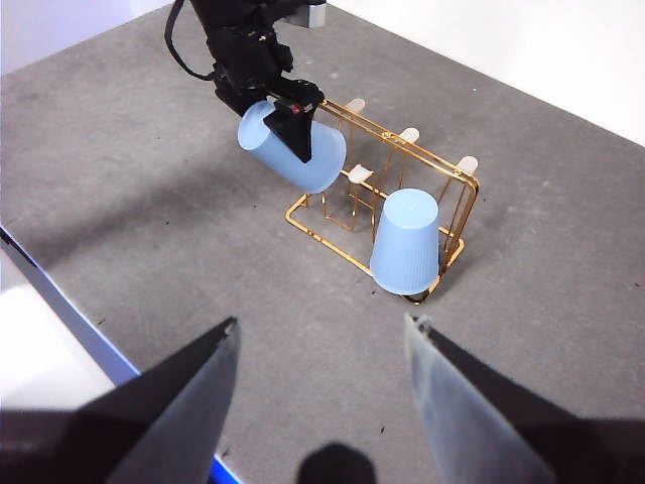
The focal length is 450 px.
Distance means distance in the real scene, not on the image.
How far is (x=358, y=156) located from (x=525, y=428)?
0.661 metres

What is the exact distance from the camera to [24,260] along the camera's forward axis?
58.4cm

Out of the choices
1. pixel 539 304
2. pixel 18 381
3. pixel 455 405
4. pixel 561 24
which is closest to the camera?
pixel 455 405

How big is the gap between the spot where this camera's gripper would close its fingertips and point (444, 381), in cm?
4.1

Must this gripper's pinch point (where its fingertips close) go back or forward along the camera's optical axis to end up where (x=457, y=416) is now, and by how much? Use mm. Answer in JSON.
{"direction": "back", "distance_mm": 36}

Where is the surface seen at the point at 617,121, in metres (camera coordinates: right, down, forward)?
(0.476, -0.198, 0.757)

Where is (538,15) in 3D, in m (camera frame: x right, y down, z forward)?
(0.337, -0.365, 0.739)

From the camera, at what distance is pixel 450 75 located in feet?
2.788

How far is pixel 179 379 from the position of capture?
0.090 m

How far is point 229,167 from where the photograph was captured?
2.263 feet

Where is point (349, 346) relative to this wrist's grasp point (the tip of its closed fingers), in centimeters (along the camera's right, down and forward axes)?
(2.2, 9.7, 39.4)

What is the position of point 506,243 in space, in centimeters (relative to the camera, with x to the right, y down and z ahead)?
(24.0, 0.4, 62.2)

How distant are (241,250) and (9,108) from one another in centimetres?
49.6

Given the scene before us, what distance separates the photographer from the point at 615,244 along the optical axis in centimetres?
62.6

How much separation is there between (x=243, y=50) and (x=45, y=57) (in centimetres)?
63.4

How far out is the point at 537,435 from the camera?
7.1cm

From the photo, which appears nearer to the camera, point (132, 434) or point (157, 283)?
point (132, 434)

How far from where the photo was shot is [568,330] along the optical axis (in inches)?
21.60

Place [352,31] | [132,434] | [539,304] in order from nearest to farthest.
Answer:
1. [132,434]
2. [539,304]
3. [352,31]

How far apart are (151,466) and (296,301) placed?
48.5 centimetres

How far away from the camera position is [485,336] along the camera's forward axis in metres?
0.541

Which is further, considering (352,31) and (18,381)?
(352,31)

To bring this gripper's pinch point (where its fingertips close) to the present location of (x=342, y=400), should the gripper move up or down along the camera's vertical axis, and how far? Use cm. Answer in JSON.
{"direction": "down", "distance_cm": 14.7}

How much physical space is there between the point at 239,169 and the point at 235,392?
338mm

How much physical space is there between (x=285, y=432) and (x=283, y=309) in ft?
0.464

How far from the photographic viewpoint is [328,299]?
0.564m
